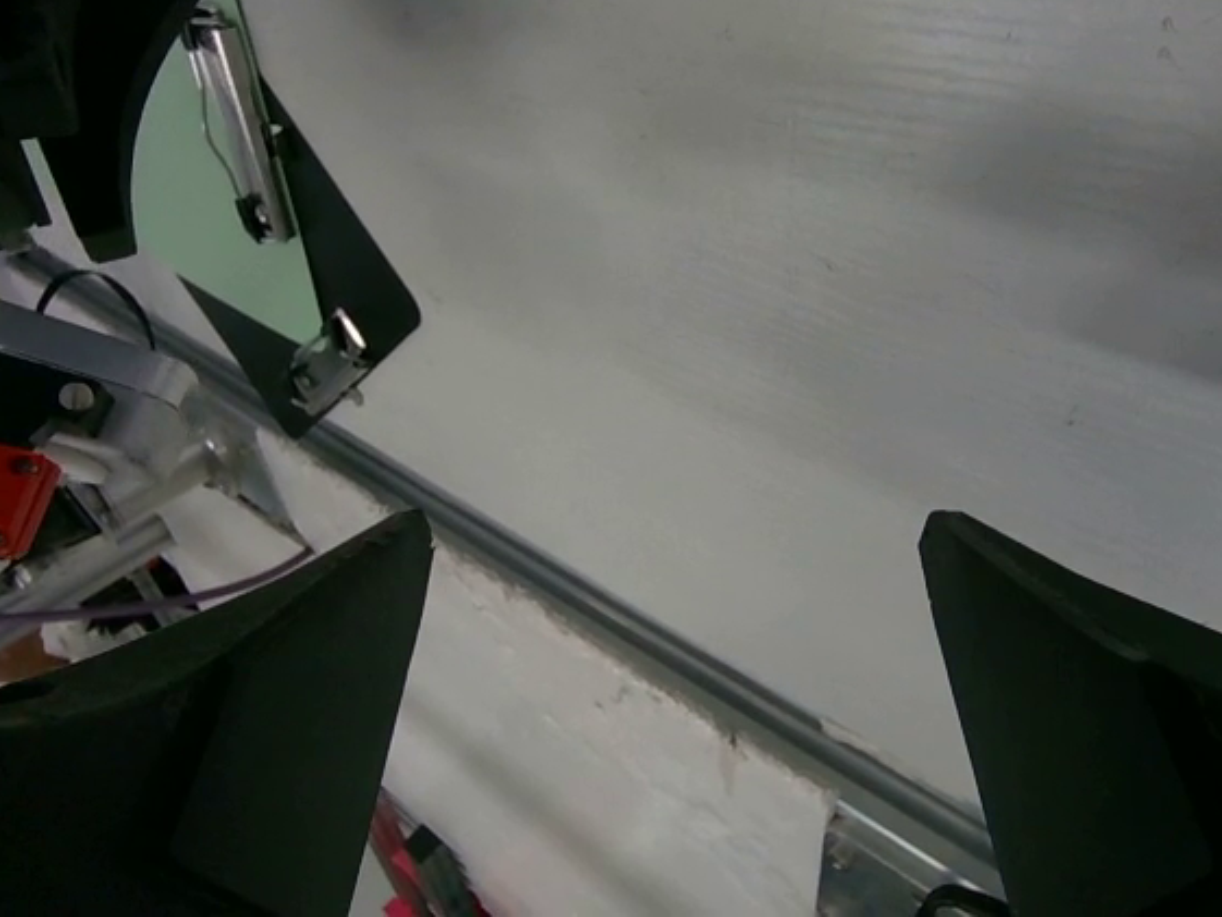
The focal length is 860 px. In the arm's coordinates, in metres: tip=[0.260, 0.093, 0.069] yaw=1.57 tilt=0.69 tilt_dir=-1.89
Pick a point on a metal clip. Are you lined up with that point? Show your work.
Metal clip: at (216, 44)
Going straight down, the gripper lands at: (895, 329)
Error right in the picture ≈ -0.273 m
Error up in the picture ≈ 0.027 m
Picture right, in the arm's axes = (cos(yaw), sin(yaw)) = (cos(1.57), sin(1.57)) = (0.001, 1.000)
Picture up, in the arm's axes = (-sin(yaw), cos(yaw)) = (-1.000, 0.001)
Move = error right × picture right + error up × picture up = -0.273 × (0.001, 1.000) + 0.027 × (-1.000, 0.001) = (-0.027, -0.273) m
New position = tip + move = (0.260, 0.093) + (-0.027, -0.273) = (0.233, -0.180) m
Distance to move = √((-0.027)² + (-0.273)²) = 0.274 m
Lined up (within 0.02 m)? 0.274 ≥ 0.02, so no
